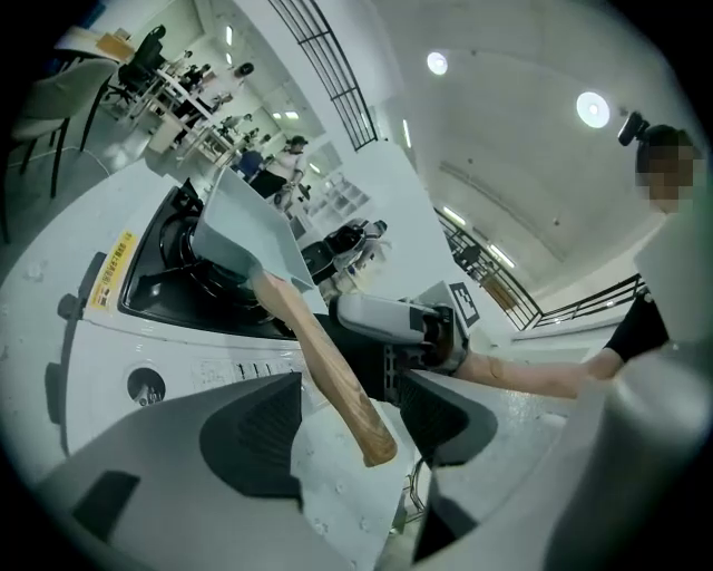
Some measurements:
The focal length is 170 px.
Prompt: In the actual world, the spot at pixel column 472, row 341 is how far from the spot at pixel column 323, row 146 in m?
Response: 6.51

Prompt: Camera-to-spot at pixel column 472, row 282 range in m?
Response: 3.41

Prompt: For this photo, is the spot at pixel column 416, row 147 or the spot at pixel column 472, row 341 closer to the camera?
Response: spot at pixel column 472, row 341

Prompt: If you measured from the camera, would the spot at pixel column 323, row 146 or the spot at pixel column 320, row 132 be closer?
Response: spot at pixel column 320, row 132

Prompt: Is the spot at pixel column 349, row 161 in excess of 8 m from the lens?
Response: No.

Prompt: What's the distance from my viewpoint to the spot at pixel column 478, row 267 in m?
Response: 3.78

